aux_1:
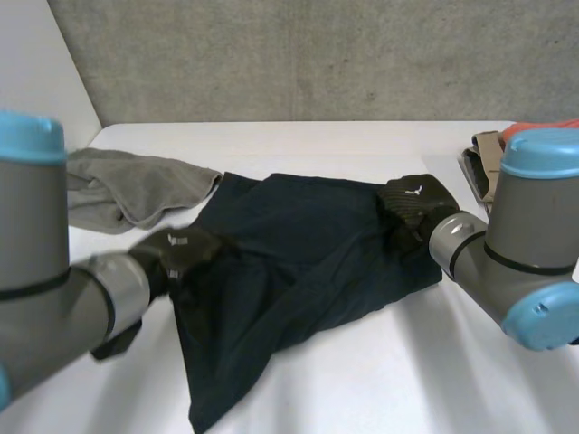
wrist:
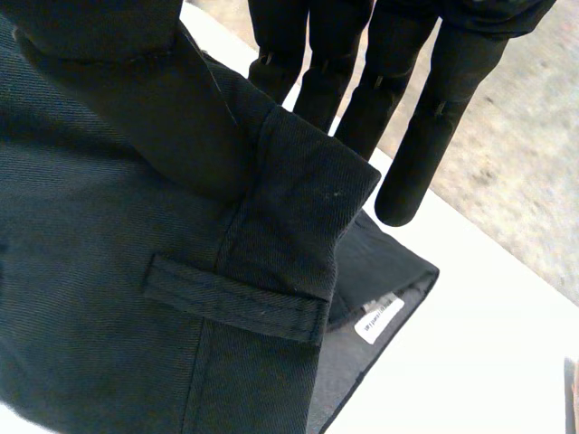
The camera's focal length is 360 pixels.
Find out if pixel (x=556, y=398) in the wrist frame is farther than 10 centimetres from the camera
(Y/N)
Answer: Y
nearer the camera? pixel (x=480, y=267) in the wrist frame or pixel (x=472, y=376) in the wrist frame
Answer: Pixel (x=472, y=376) in the wrist frame
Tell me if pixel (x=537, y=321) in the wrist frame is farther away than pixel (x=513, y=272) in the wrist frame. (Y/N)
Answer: N
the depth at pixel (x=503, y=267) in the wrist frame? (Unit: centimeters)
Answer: 50.5 centimetres
